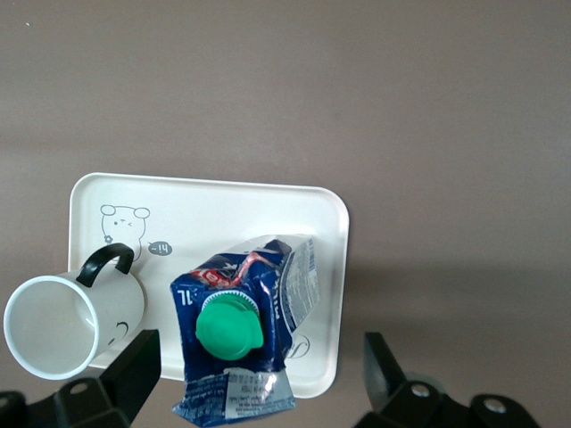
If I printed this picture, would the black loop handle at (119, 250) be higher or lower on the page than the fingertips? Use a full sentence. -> The black loop handle at (119, 250) is higher in the picture.
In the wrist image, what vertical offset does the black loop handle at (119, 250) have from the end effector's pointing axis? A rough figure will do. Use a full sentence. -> On the wrist cam picture, the black loop handle at (119, 250) is away from where the fingers aim, vertically, by 5 millimeters up.
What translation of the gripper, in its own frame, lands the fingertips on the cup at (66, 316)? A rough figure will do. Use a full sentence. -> In the end effector's own frame, reaching the cup at (66, 316) takes a move of 224 millimeters to the left, 72 millimeters down and 196 millimeters forward.
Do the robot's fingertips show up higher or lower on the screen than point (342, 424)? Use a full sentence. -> The robot's fingertips are higher in the photo.
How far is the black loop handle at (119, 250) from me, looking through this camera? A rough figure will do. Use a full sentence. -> From where the picture was taken, the black loop handle at (119, 250) is about 341 millimeters away.
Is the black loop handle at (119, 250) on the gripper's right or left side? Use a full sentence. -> Relative to the end effector, the black loop handle at (119, 250) falls on the left.
